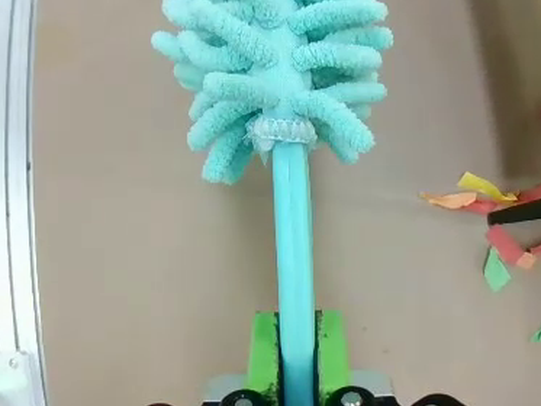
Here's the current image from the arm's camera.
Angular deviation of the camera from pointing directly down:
6 degrees
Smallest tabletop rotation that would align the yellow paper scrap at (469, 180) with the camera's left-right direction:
25 degrees
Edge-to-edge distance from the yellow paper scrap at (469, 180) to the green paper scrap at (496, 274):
4.0 cm
